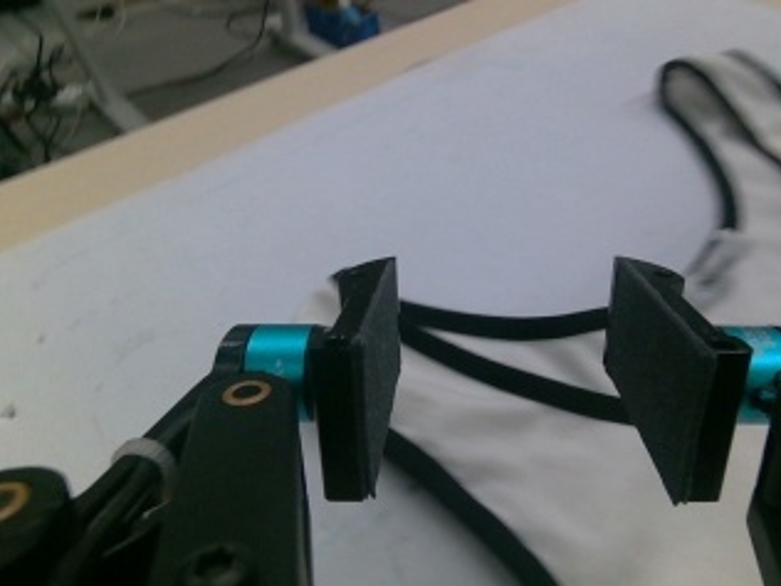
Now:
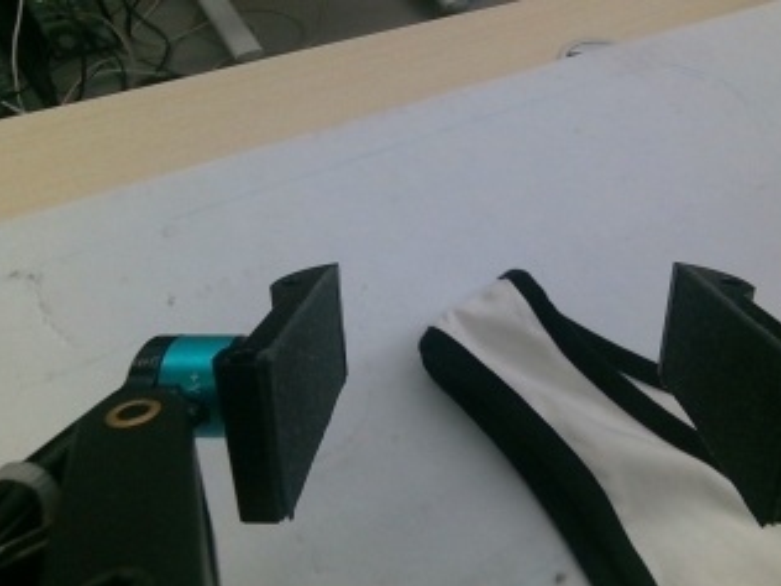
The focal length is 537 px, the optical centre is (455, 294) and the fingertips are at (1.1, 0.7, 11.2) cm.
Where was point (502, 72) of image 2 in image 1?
[356, 92]
